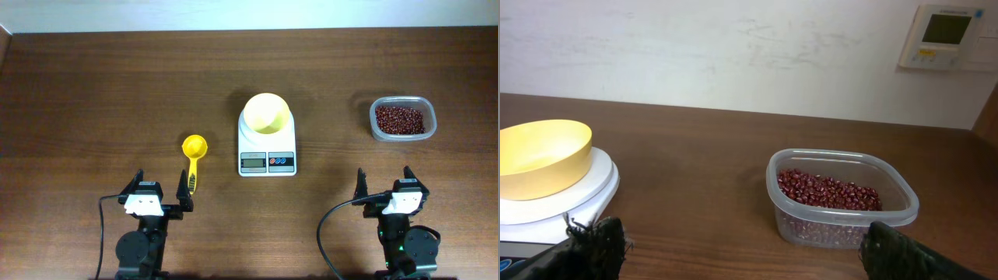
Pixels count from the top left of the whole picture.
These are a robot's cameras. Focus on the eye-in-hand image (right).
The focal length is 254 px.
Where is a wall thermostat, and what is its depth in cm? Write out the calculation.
Pixel: (945, 36)
Opposite edges: (909, 35), (976, 40)
Apparent size = sqrt((976 - 909)**2 + (40 - 35)**2) = 67 px
Actual size ~ 14.3 cm
Depth = focal length * actual size / apparent size = 254 * 14.3 / 67 = 54.2 cm
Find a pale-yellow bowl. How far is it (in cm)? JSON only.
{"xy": [541, 158], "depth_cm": 32.7}
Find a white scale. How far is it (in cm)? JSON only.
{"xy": [602, 183], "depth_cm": 31.2}
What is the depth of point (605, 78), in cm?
59.8
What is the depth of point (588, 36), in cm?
55.2
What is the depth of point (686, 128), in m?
0.53
